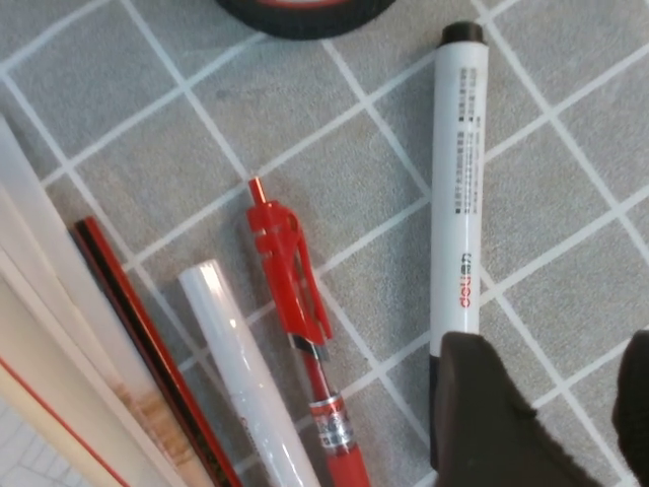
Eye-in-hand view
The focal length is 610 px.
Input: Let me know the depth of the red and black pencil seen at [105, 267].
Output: Somewhere near 204mm.
